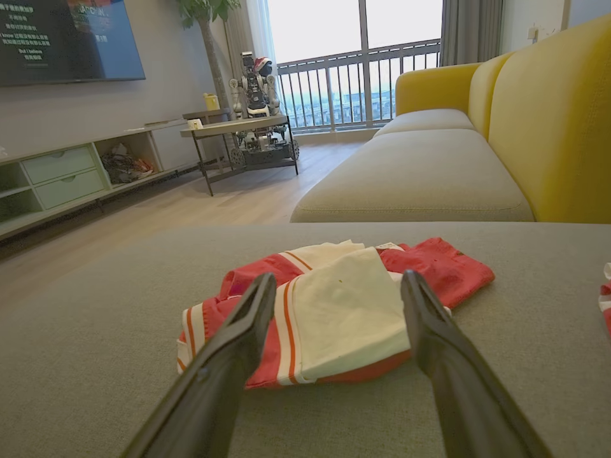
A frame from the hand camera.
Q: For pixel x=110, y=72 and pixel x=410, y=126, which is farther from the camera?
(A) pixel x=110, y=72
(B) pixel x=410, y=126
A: (A) pixel x=110, y=72
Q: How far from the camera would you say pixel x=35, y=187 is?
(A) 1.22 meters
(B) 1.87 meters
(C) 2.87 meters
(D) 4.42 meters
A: (B) 1.87 meters
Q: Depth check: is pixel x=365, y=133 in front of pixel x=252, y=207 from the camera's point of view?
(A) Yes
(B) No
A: (B) No
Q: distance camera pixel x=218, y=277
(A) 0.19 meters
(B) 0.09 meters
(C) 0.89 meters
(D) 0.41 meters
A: (D) 0.41 meters
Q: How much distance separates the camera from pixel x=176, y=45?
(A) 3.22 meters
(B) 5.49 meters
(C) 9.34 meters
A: (A) 3.22 meters
